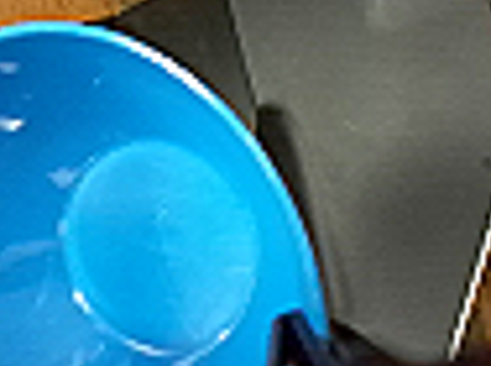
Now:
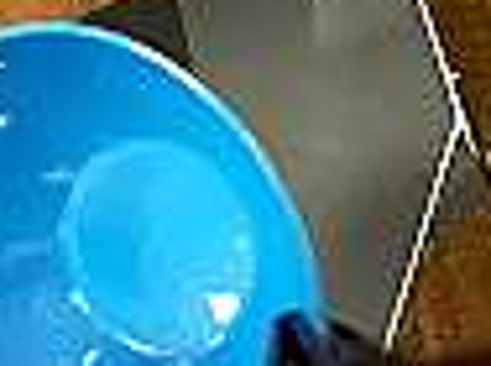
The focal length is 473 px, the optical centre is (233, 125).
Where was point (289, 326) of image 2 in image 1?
on the gripper
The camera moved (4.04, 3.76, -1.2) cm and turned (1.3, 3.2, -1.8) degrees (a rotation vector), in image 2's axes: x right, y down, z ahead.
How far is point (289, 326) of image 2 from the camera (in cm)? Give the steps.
Same point in image 1: it moves with the camera, so can't triangulate
Depth: about 11.4 cm
